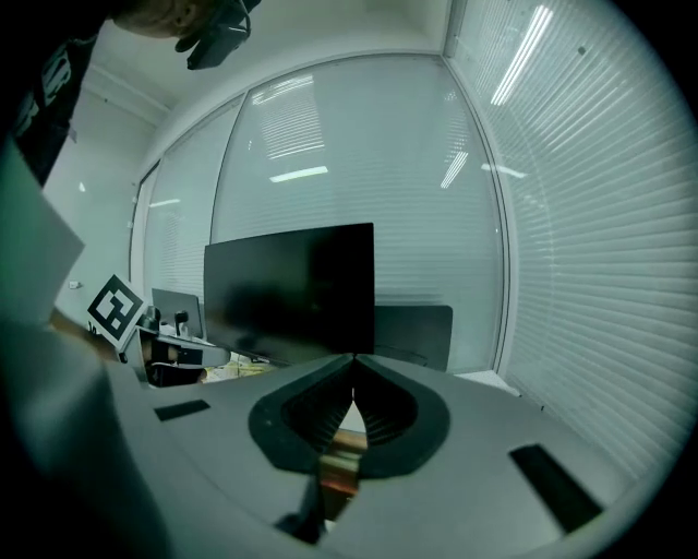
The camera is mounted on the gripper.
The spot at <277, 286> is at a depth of 40.2 cm.
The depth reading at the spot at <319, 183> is 56.3 cm.
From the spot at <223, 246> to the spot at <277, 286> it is 27.8 cm.
